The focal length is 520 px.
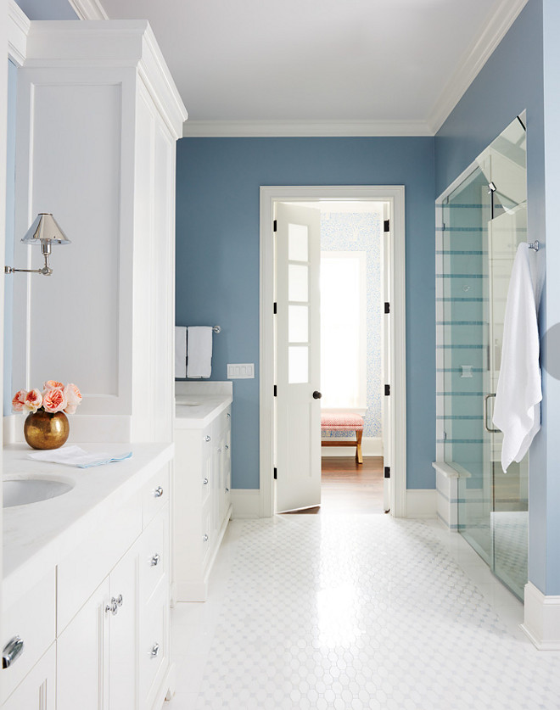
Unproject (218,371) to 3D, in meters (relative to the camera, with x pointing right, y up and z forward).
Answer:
(-0.45, -0.12, 3.79)

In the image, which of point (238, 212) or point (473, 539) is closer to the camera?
point (473, 539)

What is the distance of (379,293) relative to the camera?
5820 millimetres

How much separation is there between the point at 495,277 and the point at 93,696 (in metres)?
2.45

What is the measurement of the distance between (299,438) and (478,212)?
202cm

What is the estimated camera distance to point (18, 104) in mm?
1704

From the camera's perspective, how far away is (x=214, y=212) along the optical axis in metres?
3.79

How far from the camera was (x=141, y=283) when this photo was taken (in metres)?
1.85

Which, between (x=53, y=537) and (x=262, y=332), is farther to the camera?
(x=262, y=332)

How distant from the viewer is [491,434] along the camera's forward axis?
2.75 m

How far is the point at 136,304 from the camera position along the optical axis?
1770 mm

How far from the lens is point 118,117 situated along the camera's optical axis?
1.72m

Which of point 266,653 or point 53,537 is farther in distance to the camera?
point 266,653

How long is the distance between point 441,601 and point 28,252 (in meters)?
2.32

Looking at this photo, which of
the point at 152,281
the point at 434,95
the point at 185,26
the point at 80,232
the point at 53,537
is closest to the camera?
the point at 53,537

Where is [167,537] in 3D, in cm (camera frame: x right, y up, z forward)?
(-37, -61, 175)

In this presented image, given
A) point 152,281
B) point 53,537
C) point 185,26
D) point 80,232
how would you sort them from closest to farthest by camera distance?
1. point 53,537
2. point 80,232
3. point 152,281
4. point 185,26

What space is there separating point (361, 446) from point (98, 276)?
4255mm

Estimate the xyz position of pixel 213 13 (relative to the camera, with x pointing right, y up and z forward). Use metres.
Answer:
(-0.32, 1.63, 2.50)

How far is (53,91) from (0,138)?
1362 mm

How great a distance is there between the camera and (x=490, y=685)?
1.84 meters

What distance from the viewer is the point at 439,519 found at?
3.68 meters

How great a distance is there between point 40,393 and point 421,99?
9.90 feet
